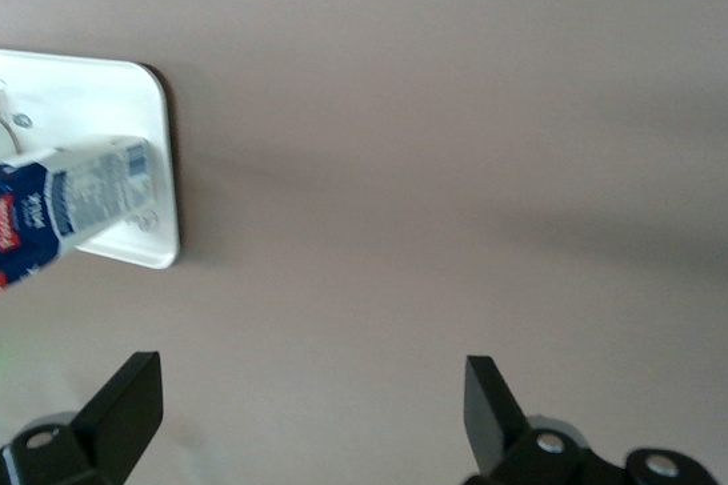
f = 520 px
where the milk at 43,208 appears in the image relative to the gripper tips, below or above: above
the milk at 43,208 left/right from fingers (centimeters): left: 24.2
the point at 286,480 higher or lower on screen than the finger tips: lower
